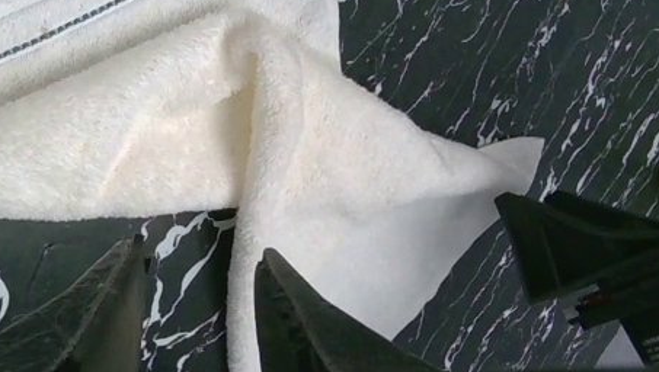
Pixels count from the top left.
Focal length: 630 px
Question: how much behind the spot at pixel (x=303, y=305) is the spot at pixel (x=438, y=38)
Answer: approximately 11.2in

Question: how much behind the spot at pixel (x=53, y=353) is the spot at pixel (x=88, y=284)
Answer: approximately 1.3in

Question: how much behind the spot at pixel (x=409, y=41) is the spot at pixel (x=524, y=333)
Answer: approximately 12.3in

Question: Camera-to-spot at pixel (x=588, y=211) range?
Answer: approximately 19.9in

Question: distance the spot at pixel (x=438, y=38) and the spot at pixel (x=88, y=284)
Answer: approximately 12.4in

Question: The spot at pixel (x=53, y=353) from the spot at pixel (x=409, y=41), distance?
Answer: approximately 12.7in

